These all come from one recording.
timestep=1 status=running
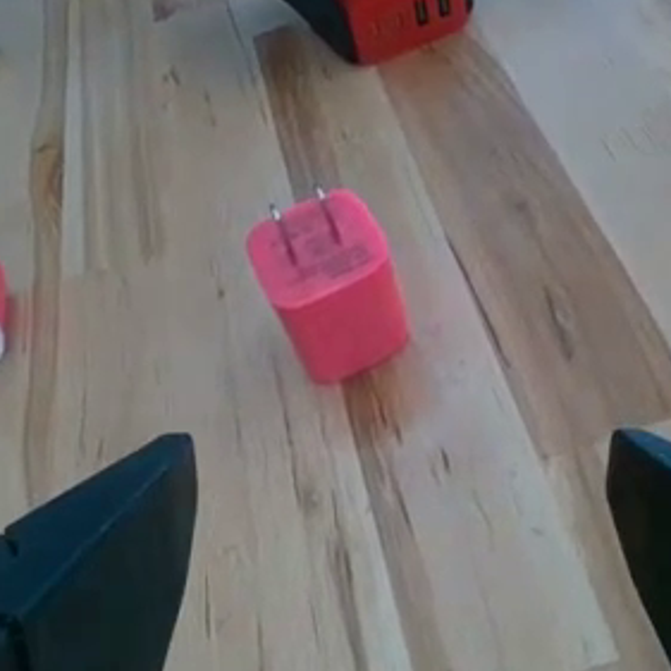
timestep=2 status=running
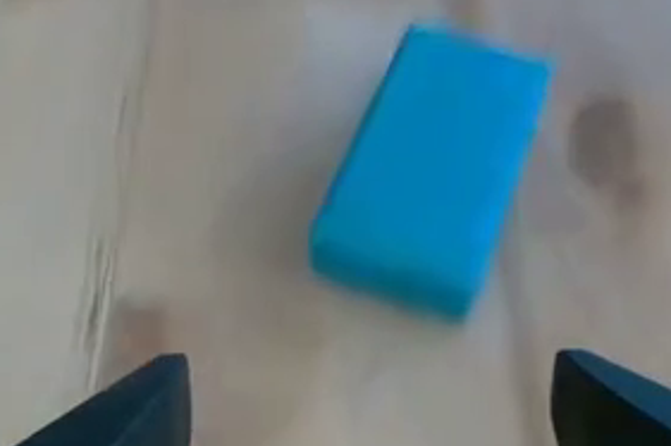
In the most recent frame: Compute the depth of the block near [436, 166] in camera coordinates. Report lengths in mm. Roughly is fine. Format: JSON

{"answer_mm": 159}

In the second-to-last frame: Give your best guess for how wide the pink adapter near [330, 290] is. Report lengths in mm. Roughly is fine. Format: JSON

{"answer_mm": 31}

